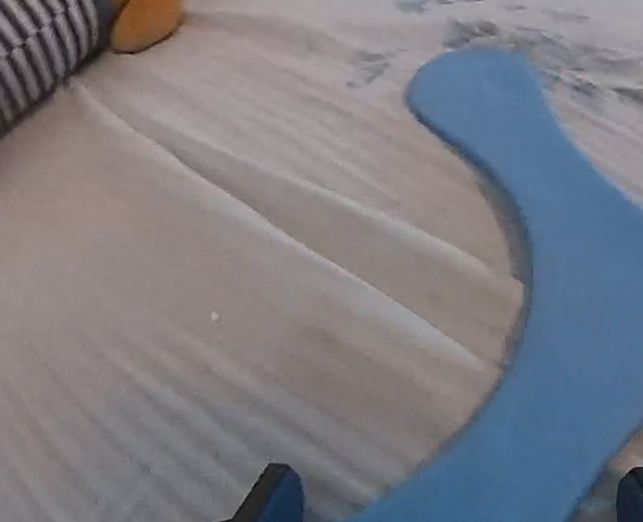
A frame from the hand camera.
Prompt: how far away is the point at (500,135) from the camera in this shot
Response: 18.5 cm

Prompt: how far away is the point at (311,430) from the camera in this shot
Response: 12.6 cm

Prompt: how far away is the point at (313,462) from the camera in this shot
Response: 12.0 cm

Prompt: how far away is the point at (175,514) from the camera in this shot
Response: 11.9 cm

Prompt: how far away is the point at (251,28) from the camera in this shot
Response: 29.5 cm

